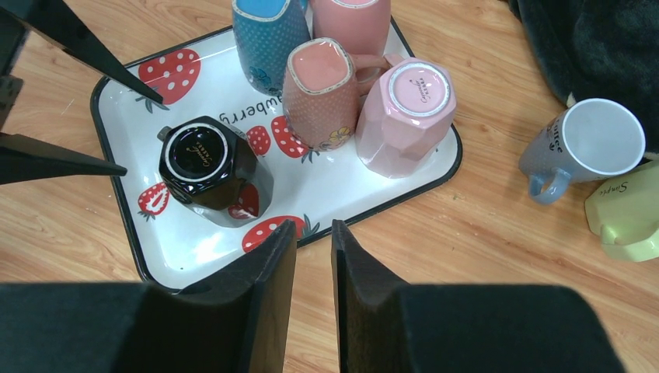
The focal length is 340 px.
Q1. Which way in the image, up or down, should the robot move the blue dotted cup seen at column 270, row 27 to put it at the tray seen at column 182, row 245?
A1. down

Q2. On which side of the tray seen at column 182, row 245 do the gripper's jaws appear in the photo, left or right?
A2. right

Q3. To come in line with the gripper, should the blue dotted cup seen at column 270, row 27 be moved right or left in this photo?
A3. right

